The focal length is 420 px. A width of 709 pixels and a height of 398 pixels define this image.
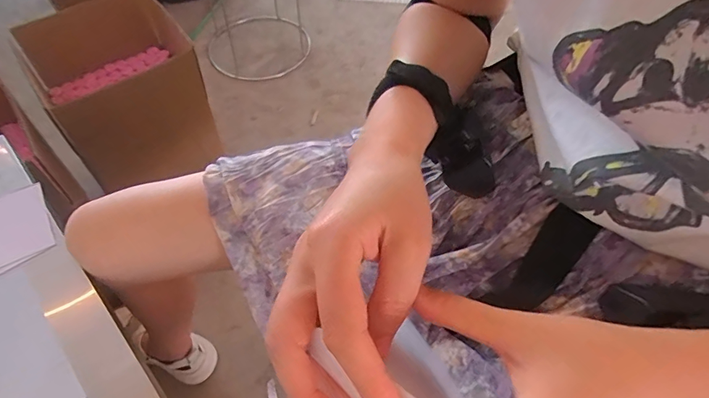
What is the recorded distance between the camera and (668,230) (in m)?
0.27

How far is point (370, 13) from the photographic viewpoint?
1.67 m

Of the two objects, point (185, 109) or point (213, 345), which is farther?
point (185, 109)

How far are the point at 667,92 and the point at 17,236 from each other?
1.979ft

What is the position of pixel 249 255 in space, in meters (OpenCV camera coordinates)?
(-0.106, 0.056, 0.405)

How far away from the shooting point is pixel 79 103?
731 millimetres

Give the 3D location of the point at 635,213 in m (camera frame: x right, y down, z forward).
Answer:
(0.172, 0.010, 0.276)

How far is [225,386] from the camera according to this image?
0.80 metres

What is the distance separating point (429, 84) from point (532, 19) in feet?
0.27

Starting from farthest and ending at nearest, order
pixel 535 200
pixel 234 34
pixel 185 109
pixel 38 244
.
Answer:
pixel 234 34 → pixel 185 109 → pixel 38 244 → pixel 535 200

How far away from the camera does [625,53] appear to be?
205 mm

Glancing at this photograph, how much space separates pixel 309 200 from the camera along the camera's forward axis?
0.39 m

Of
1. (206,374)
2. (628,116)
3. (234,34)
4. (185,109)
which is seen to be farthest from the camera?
(234,34)

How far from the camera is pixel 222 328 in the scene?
861mm

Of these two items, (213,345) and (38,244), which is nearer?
(38,244)

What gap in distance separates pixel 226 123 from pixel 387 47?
1.998 ft

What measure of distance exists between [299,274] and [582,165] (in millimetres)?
180

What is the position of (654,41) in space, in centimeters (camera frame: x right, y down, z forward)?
(13.1, -7.0, 20.0)

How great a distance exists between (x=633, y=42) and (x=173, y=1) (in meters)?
1.82

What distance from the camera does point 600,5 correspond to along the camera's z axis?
19.9 cm

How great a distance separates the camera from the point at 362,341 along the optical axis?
0.17 m

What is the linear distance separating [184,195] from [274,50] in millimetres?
1248

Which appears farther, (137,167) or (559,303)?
(137,167)
